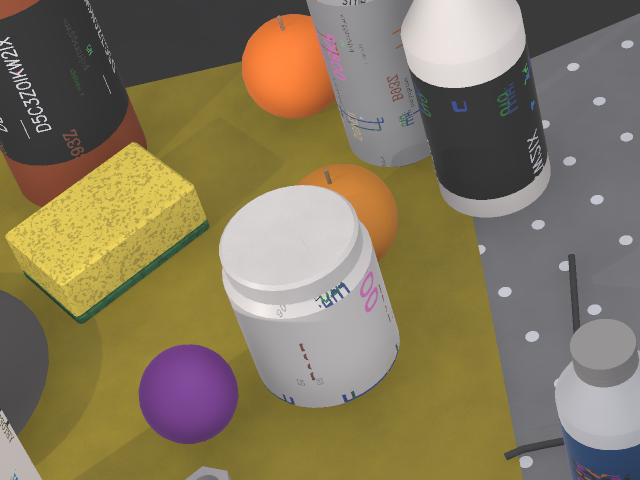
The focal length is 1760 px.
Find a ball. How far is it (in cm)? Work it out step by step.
Pixel: (188, 394)
Edge pixels: (153, 429), (223, 359)
Size in pixels = sqrt((223 - 153)^2 + (429 - 359)^2) = 99 px
True size ≈ 5.2 cm
Distance from the camera = focal length * true size / size in pixels = 1760 * 5.2 / 99 = 92.4 cm
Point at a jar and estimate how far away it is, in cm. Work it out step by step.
Pixel: (309, 296)
Edge pixels: (273, 190), (343, 402)
Size in pixels = sqrt((343 - 273)^2 + (402 - 190)^2) = 223 px
True size ≈ 12.0 cm
Distance from the camera = focal length * true size / size in pixels = 1760 * 12.0 / 223 = 94.7 cm
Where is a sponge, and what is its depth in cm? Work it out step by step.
Pixel: (108, 231)
Edge pixels: (36, 285), (180, 175)
Size in pixels = sqrt((180 - 36)^2 + (285 - 175)^2) = 181 px
True size ≈ 10.9 cm
Distance from the camera = focal length * true size / size in pixels = 1760 * 10.9 / 181 = 106.0 cm
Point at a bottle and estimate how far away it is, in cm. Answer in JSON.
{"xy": [601, 402], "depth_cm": 80.7}
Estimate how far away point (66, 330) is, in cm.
104.6
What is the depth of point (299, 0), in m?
2.371
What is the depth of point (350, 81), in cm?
102.6
